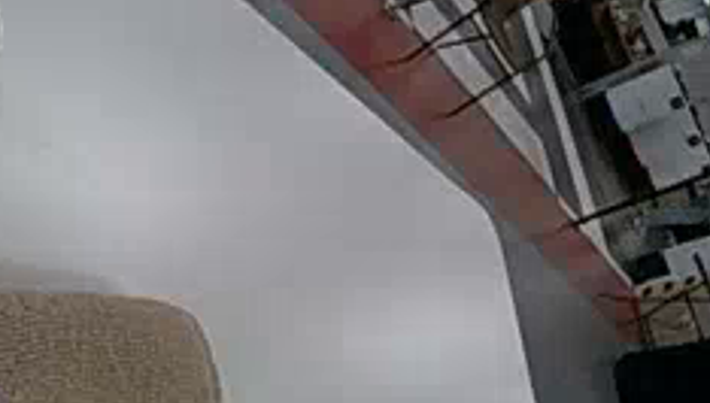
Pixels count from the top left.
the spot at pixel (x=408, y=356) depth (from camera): 19.8 inches.
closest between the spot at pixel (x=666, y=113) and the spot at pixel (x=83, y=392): The spot at pixel (x=83, y=392).
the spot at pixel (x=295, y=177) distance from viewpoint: 18.1 inches.
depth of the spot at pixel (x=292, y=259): 16.4 inches.
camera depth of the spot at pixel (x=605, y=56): 267.4 inches.
